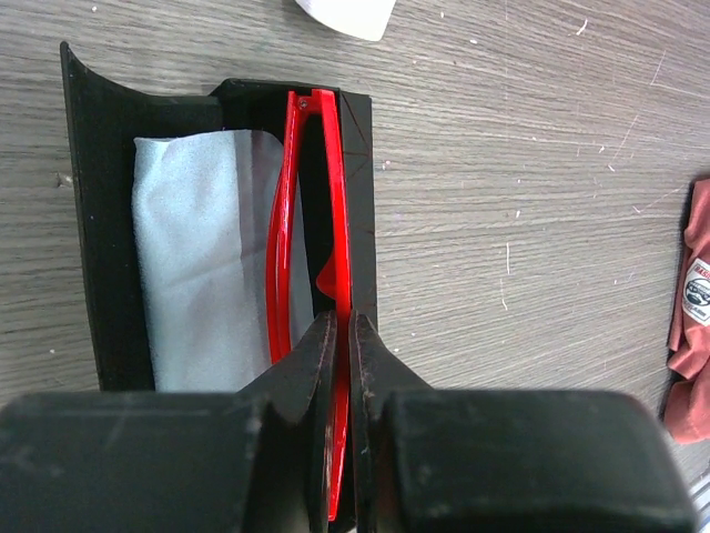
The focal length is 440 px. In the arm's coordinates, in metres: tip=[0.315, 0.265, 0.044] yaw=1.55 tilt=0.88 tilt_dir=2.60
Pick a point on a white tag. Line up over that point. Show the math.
White tag: at (696, 291)
Spot straight below the gripper: (302, 305)
Error right in the image ≈ 0.344 m
Error up in the image ≈ -0.027 m, ignoring height (the point only appears above the landing spot because of the viewpoint)
Image right, in the arm's axes = (cos(yaw), sin(yaw)) = (cos(1.55), sin(1.55)) = (0.021, 1.000)
Image up, in the arm's axes = (-sin(yaw), cos(yaw)) = (-1.000, 0.021)
Move = error right × image right + error up × image up = 0.344 × (0.021, 1.000) + (-0.027) × (-1.000, 0.021) = (0.034, 0.343) m
Goal = tip + move = (0.315, 0.265) + (0.034, 0.343) = (0.349, 0.608) m
Distance to move = √(0.034² + 0.343²) = 0.345 m
Lined up before moving (within 0.02 m)? 0.345 ≥ 0.02, so no
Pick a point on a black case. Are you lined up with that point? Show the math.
Black case: at (173, 116)
Spot straight below the gripper: (302, 305)
Error right in the image ≈ -0.048 m
Error up in the image ≈ 0.068 m
Image right, in the arm's axes = (cos(yaw), sin(yaw)) = (cos(1.55), sin(1.55)) = (0.021, 1.000)
Image up, in the arm's axes = (-sin(yaw), cos(yaw)) = (-1.000, 0.021)
Move = error right × image right + error up × image up = -0.048 × (0.021, 1.000) + 0.068 × (-1.000, 0.021) = (-0.069, -0.047) m
Goal = tip + move = (0.315, 0.265) + (-0.069, -0.047) = (0.246, 0.218) m
Distance to move = √((-0.069)² + (-0.047)²) = 0.083 m
Lined up (within 0.02 m)? 0.083 ≥ 0.02, so no
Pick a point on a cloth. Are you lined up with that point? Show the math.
Cloth: at (686, 415)
Spot straight below the gripper: (302, 305)
Error right in the image ≈ 0.362 m
Error up in the image ≈ -0.141 m
Image right, in the arm's axes = (cos(yaw), sin(yaw)) = (cos(1.55), sin(1.55)) = (0.021, 1.000)
Image up, in the arm's axes = (-sin(yaw), cos(yaw)) = (-1.000, 0.021)
Move = error right × image right + error up × image up = 0.362 × (0.021, 1.000) + (-0.141) × (-1.000, 0.021) = (0.149, 0.359) m
Goal = tip + move = (0.315, 0.265) + (0.149, 0.359) = (0.464, 0.624) m
Distance to move = √(0.149² + 0.359²) = 0.389 m
Lined up (within 0.02 m)? 0.389 ≥ 0.02, so no
